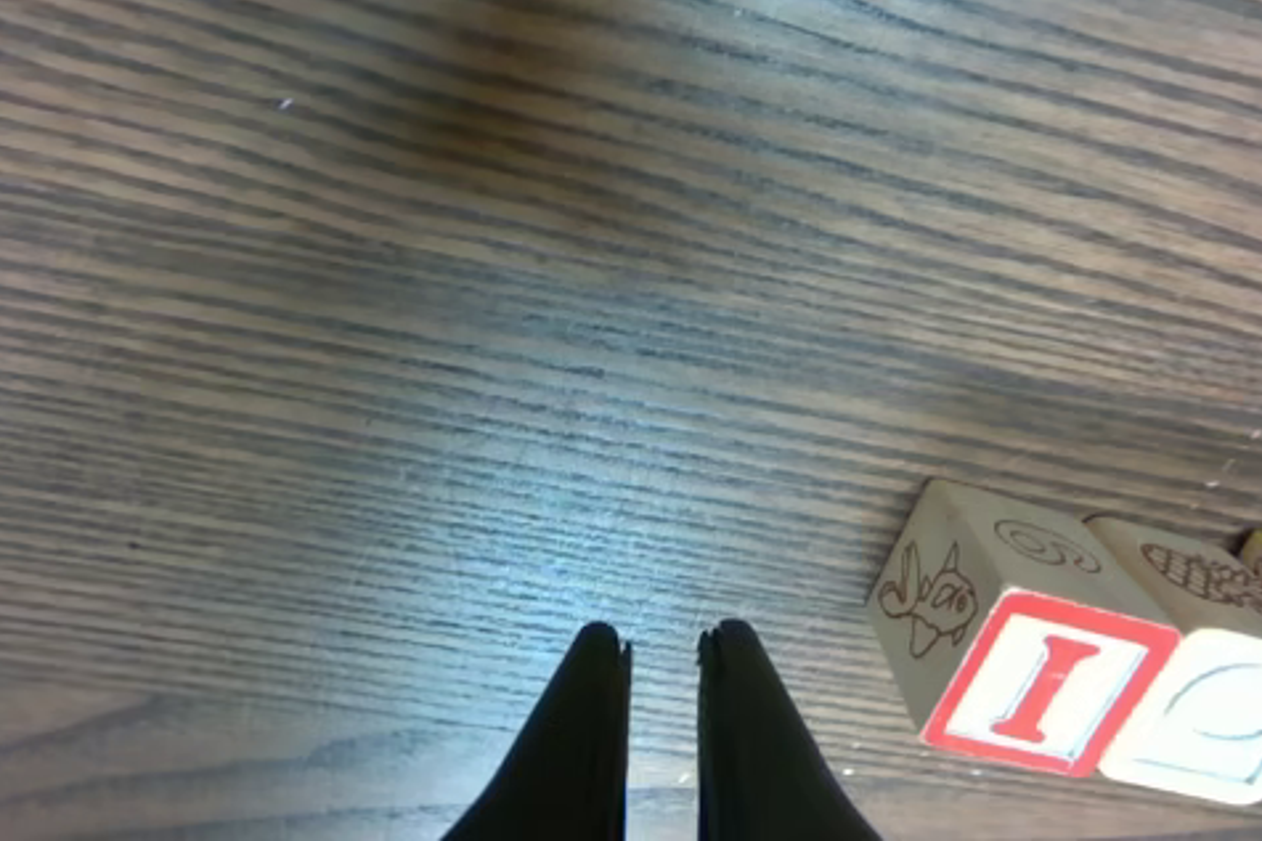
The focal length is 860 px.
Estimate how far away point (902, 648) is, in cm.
13.9
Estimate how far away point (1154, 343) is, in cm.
13.8
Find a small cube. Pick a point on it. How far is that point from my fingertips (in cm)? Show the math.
Where the fingertips would meet: at (643, 670), depth: about 9.5 cm
Small cube: at (1030, 640), depth: about 12.1 cm
Ahead = object depth - fingertip depth = 12.1 - 9.5 = 2.6 cm
Right of the fingertips: about 5.4 cm
Down from the fingertips: about 0.5 cm
Total distance = sqrt(ahead^2 + right^2 + down^2) = sqrt(2.6^2 + 5.4^2 + 0.5^2) = 6.0 cm
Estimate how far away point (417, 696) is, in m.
0.16
